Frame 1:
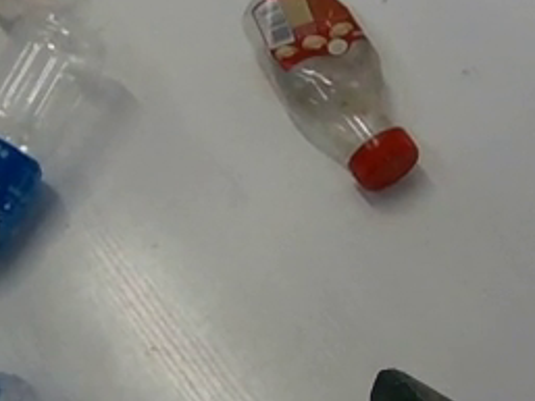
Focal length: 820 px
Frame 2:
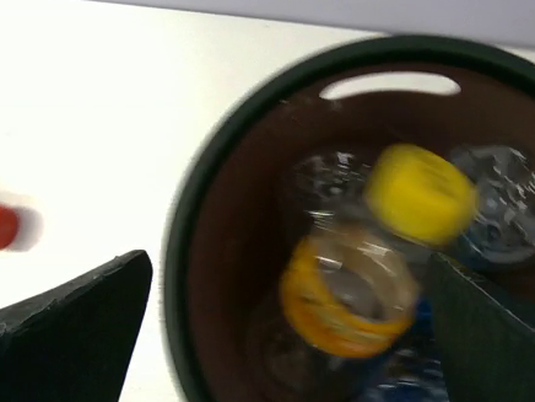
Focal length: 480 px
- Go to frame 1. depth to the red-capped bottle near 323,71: 518 millimeters
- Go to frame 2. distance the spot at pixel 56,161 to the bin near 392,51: 366 millimeters
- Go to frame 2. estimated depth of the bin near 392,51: 193 millimeters
